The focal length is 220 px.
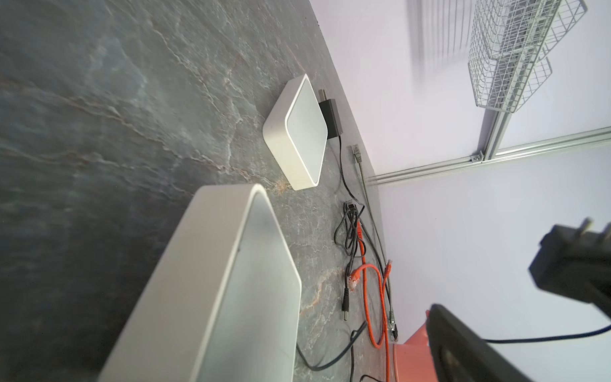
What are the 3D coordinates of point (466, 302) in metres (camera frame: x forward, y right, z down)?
(0.697, 0.510, 0.331)

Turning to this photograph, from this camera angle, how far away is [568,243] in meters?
0.164

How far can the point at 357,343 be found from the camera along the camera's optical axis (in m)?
0.321

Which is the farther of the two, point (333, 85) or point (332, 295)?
point (333, 85)

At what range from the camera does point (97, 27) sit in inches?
3.58

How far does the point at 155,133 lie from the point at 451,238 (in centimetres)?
91.0

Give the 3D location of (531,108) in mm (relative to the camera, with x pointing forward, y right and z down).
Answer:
(620, 643, -218)

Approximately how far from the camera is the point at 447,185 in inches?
33.32

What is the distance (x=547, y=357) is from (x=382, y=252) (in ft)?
1.590

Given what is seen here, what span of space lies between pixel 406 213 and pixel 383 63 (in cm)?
54.6

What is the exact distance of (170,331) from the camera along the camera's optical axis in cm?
5.8

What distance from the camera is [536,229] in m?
0.688

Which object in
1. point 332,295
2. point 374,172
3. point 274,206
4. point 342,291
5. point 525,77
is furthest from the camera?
point 374,172

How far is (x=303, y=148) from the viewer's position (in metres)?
0.201

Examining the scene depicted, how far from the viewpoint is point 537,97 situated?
0.586 metres

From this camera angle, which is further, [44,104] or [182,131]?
[182,131]

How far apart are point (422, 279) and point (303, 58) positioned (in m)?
0.764
